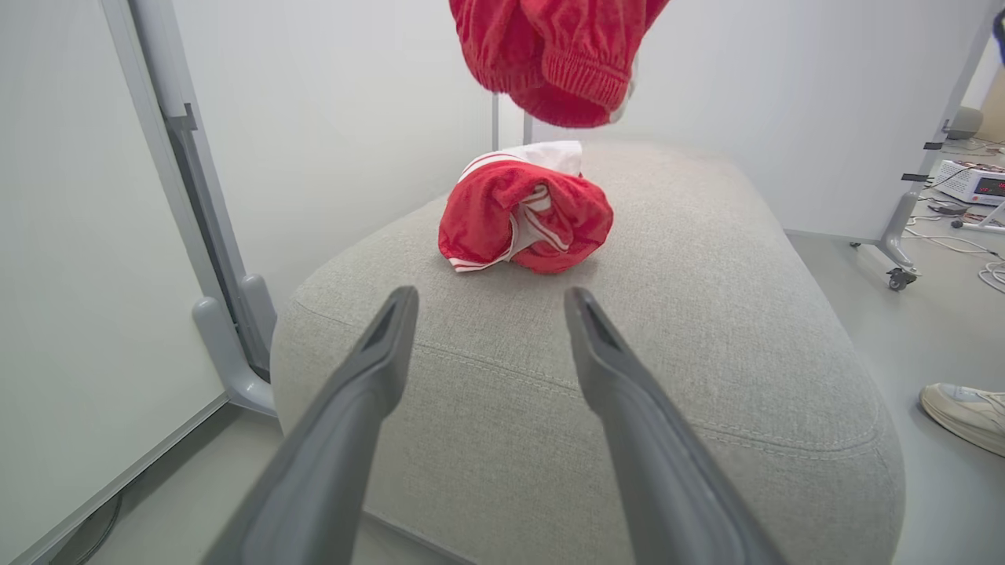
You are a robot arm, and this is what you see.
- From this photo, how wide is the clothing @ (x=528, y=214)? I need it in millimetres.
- 142 millimetres.
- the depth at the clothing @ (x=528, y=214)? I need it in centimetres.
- 32.9 centimetres.
